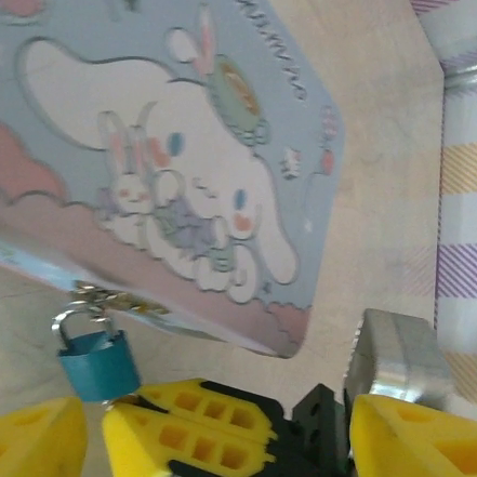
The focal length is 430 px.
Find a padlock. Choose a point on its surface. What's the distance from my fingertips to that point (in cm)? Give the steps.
Where the fingertips would meet: pixel (218, 418), depth ≈ 9.3 cm
Padlock: pixel (96, 359), depth ≈ 15.0 cm
Ahead = object depth - fingertip depth = 15.0 - 9.3 = 5.7 cm
Right of the fingertips ≈ -4.2 cm
Down from the fingertips ≈ 0.1 cm
Straight-line distance = sqrt(ahead^2 + right^2 + down^2) = sqrt(5.7^2 + (-4.2)^2 + 0.1^2) = 7.1 cm
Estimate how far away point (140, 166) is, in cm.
11.9
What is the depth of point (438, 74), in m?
0.673
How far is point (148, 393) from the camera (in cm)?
17.4
